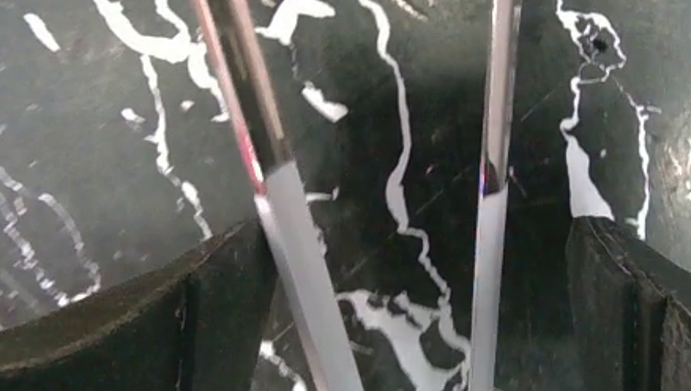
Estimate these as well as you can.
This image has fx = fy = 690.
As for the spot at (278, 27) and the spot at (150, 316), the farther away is the spot at (278, 27).
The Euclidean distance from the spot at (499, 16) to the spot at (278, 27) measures 5 centimeters.
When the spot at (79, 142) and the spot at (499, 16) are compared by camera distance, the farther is the spot at (79, 142).
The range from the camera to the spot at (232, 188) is 17 centimeters.
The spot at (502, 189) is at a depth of 15 centimeters.
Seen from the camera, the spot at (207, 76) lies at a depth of 16 centimeters.
